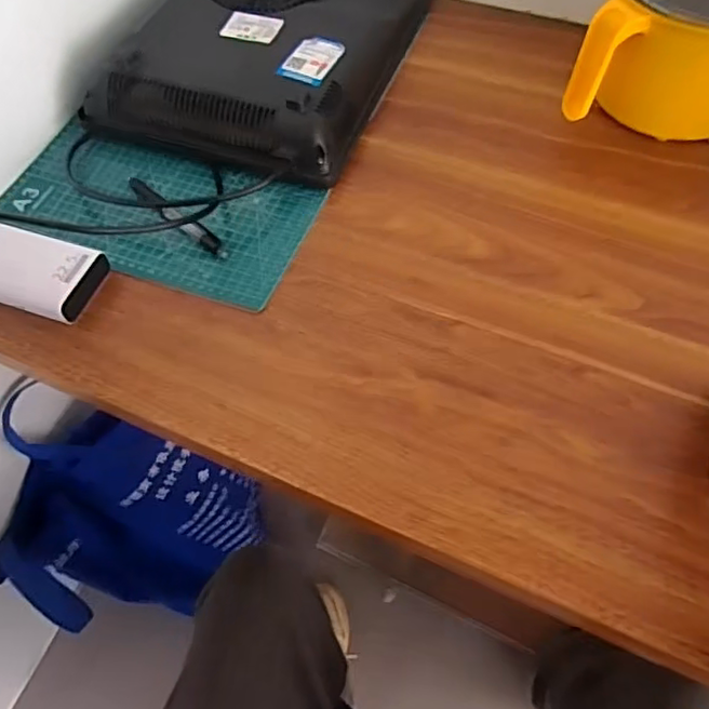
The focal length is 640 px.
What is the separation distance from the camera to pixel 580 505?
0.436m

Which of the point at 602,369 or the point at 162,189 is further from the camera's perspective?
the point at 162,189

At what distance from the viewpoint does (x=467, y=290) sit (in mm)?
533

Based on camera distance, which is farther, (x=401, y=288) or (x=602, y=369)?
(x=401, y=288)

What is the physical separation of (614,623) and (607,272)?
27.2 cm

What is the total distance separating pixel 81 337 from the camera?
0.532 meters

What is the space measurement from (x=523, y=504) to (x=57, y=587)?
0.662m

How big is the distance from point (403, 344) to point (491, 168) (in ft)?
0.658

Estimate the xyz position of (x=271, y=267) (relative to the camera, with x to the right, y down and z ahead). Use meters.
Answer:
(-0.072, -0.076, 0.553)

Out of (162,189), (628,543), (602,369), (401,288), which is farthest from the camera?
(162,189)

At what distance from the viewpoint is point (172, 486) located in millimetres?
936

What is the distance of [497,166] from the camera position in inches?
23.06

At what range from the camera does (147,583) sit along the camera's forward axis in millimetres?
1005

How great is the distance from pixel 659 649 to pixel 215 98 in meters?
0.551

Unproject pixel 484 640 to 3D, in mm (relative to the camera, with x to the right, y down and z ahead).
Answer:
(207, 454, 1040)

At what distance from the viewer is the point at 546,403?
0.473 metres

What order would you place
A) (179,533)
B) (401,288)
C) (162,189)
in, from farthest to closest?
(179,533) → (162,189) → (401,288)

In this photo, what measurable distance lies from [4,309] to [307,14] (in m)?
0.423

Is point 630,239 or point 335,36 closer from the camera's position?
point 630,239

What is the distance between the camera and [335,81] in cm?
60.3

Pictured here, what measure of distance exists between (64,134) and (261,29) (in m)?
0.231

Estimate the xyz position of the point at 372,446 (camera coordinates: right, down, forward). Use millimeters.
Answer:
(13, 66, 462)

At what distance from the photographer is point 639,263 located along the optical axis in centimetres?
53.3
